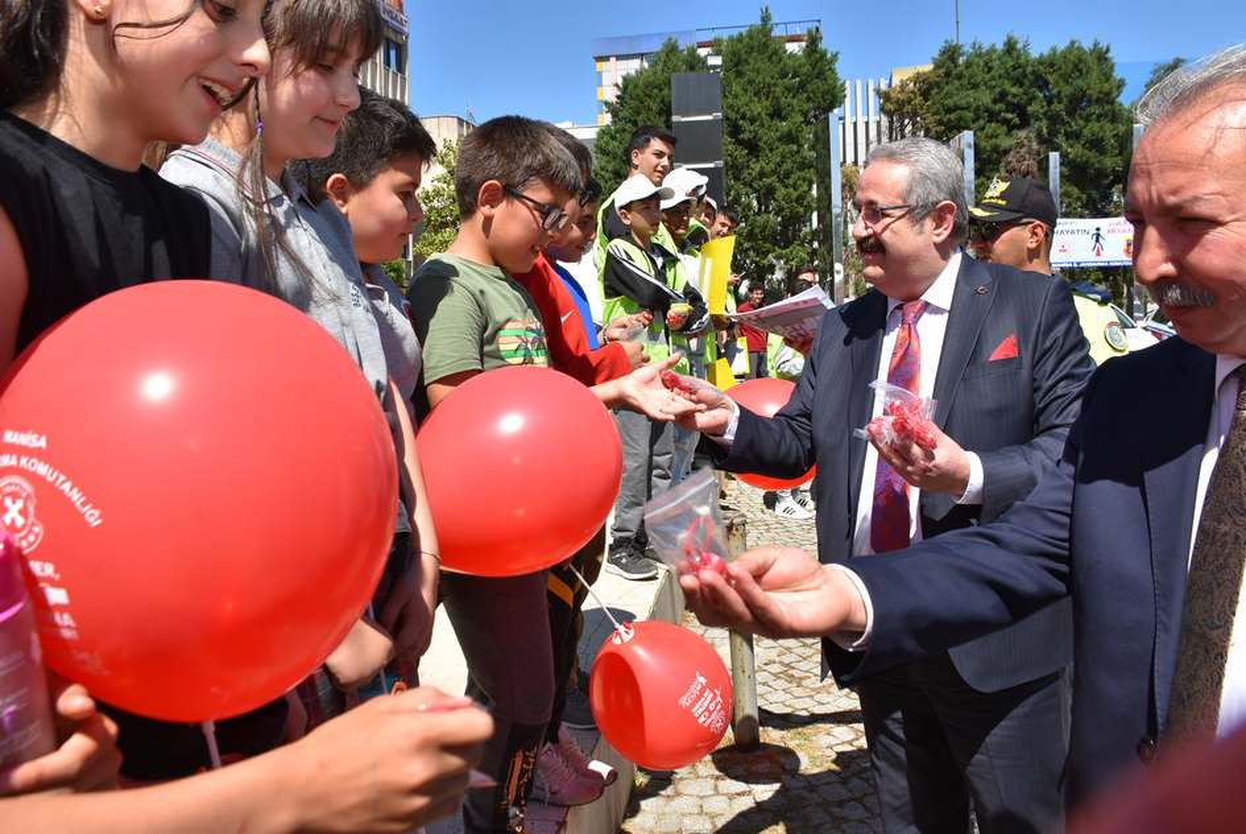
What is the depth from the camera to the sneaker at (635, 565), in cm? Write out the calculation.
Edge pixels: (607, 554), (658, 575)
True size across the view ≈ 33.2 cm
Size in pixels = √((658 - 607)² + (575 - 554)²) = 55 px
Focal length ≈ 890 px
Distance = focal length · true size / size in pixels = 890 · 33.2 / 55 = 537.2 cm
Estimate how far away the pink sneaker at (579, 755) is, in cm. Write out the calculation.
Edge pixels: (558, 731), (615, 781)
True size across the view ≈ 27.2 cm
Size in pixels = √((615 - 558)² + (781 - 731)²) = 76 px
Distance = focal length · true size / size in pixels = 890 · 27.2 / 76 = 318.5 cm
